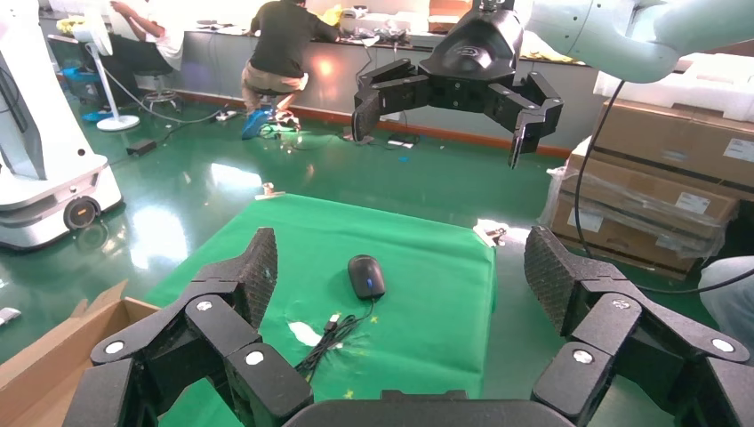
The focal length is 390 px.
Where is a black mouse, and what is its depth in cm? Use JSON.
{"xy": [365, 275], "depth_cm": 69.8}
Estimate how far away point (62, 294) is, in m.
1.661
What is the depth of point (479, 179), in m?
2.662
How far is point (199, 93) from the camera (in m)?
3.889
